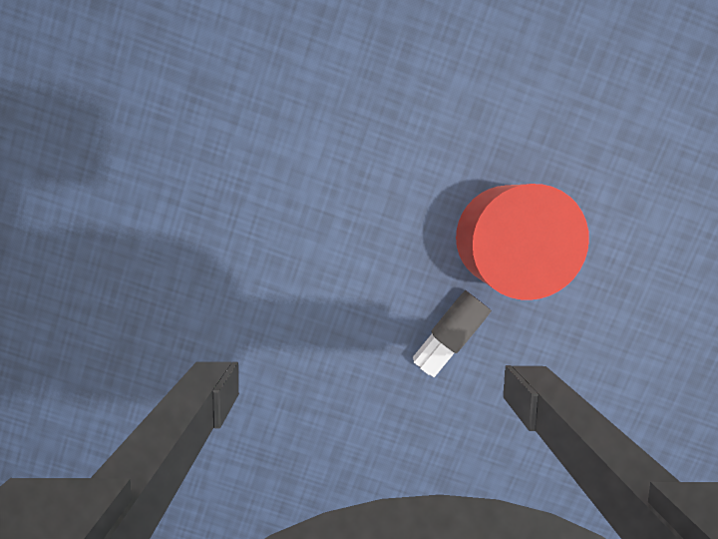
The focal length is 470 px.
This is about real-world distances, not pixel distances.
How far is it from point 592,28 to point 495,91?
0.048 meters

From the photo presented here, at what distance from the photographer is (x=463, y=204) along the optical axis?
212mm

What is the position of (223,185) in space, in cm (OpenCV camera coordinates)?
(-6.0, -3.8, 21.0)

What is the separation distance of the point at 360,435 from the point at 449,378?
0.051 metres

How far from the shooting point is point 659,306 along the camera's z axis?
22.1cm

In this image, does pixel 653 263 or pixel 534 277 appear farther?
pixel 653 263

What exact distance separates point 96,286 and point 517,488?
0.225 meters

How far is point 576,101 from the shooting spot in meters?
0.206

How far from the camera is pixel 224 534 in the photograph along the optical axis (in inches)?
9.36

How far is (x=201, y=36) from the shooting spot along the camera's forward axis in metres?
0.200

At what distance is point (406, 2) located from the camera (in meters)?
0.199

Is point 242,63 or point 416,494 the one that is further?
point 416,494

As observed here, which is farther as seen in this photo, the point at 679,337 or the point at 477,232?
the point at 679,337

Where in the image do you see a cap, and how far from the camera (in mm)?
(523, 240), 184 mm

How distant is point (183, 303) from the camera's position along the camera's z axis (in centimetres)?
21.9

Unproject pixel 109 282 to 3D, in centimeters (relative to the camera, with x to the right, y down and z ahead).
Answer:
(-11.5, 0.6, 21.7)

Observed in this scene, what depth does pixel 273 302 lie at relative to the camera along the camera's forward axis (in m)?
0.219

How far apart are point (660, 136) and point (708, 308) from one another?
0.084 metres

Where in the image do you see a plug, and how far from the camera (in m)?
(451, 332), 0.207 m
